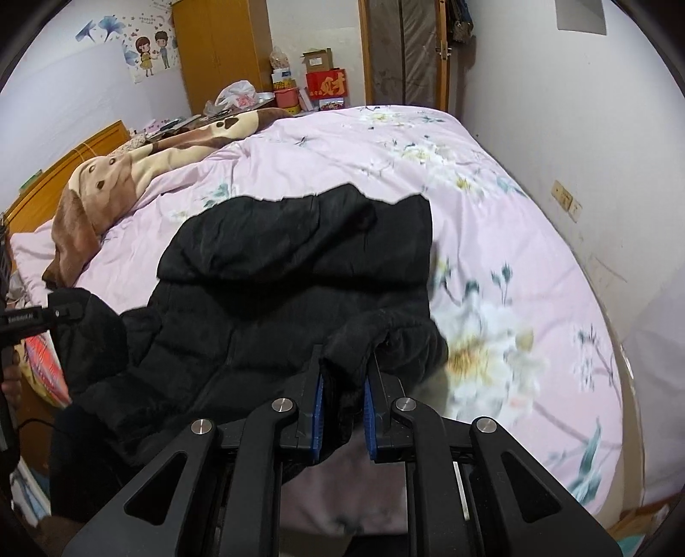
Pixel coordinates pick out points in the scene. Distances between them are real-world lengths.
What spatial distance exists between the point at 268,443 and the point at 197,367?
282 mm

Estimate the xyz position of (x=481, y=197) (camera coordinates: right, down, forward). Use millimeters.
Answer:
(267, -173, 428)

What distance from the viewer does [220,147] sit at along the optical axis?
917mm

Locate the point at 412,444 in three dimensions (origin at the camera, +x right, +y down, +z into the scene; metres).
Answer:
(0.021, 0.045, 0.064)

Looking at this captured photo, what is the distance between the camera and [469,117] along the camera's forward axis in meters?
1.818

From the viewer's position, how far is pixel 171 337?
0.313m

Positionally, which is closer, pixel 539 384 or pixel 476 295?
pixel 539 384

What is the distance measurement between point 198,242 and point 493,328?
0.440 m

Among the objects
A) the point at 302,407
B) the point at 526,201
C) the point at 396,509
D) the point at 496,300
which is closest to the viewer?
the point at 302,407

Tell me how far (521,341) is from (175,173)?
1.053 meters

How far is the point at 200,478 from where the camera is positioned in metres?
0.046

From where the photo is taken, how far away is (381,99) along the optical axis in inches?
90.80

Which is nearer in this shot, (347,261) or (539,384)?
(539,384)

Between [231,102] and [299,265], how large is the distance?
1.977 metres

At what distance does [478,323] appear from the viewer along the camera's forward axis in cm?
28.8

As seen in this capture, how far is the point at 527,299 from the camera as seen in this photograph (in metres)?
0.294

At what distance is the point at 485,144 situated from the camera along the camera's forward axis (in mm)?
1638
